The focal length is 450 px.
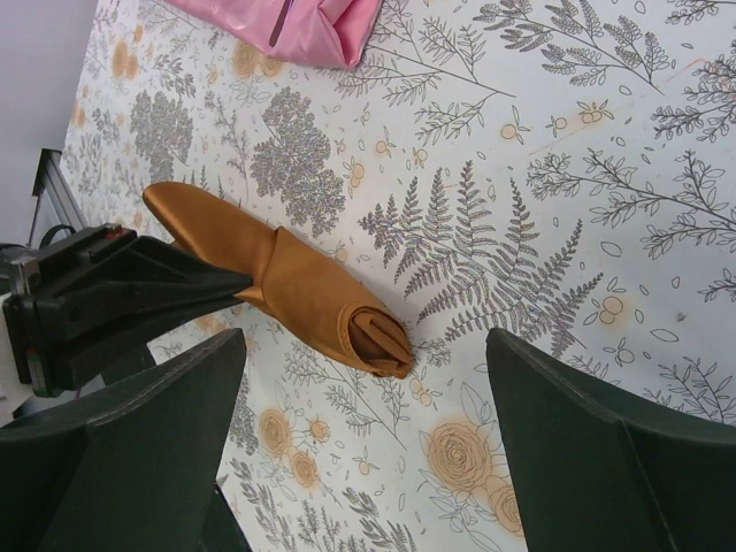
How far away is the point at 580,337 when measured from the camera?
223 mm

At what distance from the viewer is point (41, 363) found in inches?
9.01

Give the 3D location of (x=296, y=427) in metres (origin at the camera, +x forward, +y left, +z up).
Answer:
(0.358, 0.057, -0.116)

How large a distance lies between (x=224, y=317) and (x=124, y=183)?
0.267 m

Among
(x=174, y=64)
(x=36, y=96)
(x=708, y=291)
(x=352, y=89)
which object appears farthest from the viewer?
(x=36, y=96)

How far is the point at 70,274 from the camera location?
0.244 meters

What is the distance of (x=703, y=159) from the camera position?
191 millimetres

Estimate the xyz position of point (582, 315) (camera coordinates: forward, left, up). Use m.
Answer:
(0.223, -0.106, -0.017)

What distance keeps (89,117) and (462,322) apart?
0.636 m

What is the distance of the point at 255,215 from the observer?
38.7 cm

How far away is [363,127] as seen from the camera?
1.019 feet

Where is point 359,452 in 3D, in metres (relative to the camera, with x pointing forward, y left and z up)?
(0.316, 0.006, -0.120)

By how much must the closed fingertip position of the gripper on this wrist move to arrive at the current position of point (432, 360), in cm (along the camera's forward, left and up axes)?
(12.8, -4.1, -3.0)

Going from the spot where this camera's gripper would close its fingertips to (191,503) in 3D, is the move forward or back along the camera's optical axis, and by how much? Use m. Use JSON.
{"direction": "back", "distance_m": 0.042}

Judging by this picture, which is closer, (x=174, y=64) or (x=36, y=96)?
(x=174, y=64)

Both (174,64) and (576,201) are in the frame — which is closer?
(576,201)

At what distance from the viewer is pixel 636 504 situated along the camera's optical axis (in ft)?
0.221

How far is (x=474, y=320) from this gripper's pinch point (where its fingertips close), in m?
0.127

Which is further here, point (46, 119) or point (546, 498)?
point (46, 119)

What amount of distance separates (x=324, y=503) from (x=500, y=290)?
0.699ft

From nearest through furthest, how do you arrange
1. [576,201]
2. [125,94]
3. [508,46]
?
[576,201] < [508,46] < [125,94]

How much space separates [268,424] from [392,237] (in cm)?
19.9

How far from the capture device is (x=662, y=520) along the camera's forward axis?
0.207ft

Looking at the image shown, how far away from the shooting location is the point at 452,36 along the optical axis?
0.875 feet

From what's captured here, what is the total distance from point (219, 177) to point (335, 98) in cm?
15.5

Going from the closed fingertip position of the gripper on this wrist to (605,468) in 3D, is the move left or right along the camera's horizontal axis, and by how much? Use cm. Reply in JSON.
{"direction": "right", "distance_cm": 4.1}

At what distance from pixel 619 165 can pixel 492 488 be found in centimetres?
18.3
